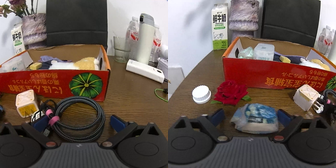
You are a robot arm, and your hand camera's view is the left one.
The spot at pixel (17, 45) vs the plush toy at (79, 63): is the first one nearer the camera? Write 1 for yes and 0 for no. 0
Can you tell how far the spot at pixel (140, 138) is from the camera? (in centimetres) That's 5.3 cm.
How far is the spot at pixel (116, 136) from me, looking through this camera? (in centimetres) Close to 6.3 cm.
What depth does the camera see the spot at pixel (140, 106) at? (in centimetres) The spot at pixel (140, 106) sits about 18.0 cm away.
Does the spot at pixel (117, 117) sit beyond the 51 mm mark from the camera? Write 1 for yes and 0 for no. 1
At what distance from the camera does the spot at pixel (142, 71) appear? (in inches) 11.3 in from the camera.
